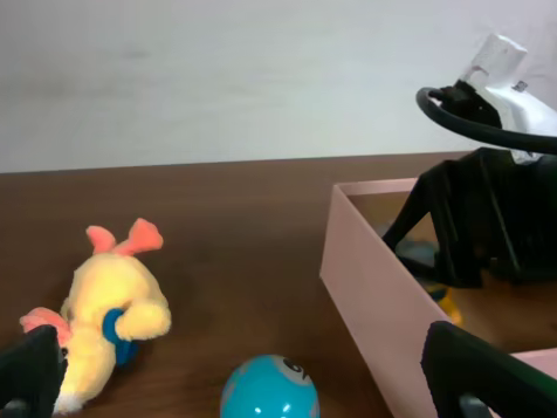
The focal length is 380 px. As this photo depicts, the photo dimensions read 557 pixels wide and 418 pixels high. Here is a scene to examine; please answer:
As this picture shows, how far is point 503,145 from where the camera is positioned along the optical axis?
7.81 inches

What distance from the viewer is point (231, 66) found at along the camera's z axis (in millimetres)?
564

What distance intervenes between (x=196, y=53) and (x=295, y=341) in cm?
42.8

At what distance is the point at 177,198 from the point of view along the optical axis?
1.682 feet

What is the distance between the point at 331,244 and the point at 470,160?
16.3 centimetres

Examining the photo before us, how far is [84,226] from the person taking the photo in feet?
1.441

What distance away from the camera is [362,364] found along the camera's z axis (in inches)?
11.72

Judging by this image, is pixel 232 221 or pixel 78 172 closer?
pixel 232 221

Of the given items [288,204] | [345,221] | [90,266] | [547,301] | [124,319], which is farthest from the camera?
[288,204]

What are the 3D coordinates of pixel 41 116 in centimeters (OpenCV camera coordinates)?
(-34.9, -13.6, 53.0)

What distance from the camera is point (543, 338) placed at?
0.330 meters

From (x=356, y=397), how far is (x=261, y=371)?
93 mm

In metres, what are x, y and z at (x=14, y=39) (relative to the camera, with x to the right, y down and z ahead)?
(-0.355, -0.229, 0.479)

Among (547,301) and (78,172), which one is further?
(78,172)

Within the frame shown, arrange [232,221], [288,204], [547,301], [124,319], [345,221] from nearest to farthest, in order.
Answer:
[124,319] < [345,221] < [547,301] < [232,221] < [288,204]

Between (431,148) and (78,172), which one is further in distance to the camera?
(431,148)

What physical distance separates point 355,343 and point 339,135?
41.9 centimetres

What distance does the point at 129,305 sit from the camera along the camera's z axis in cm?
26.3

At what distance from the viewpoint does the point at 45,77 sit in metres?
0.509

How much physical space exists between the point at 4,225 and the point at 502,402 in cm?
51.9

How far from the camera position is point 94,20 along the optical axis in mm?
492

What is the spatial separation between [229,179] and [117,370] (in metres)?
0.341

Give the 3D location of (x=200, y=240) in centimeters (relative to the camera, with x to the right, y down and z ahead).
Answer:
(-9.0, 3.6, 42.9)
